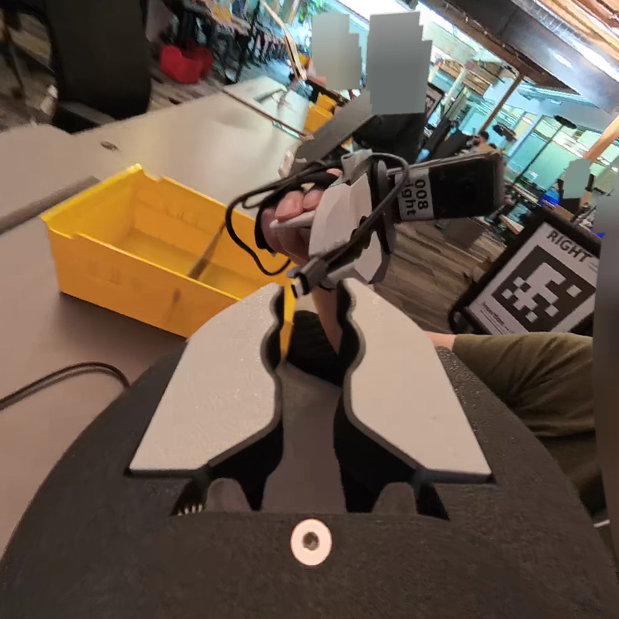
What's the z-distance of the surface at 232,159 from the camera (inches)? About 41.6 inches.
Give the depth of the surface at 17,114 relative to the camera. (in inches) About 77.6 inches.
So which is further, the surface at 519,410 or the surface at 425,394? The surface at 519,410.
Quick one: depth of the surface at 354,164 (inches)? About 8.1 inches.
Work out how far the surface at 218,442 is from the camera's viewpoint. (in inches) About 2.7 inches.
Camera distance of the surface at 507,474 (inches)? About 2.4 inches.
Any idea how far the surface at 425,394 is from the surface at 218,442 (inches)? About 1.9 inches.
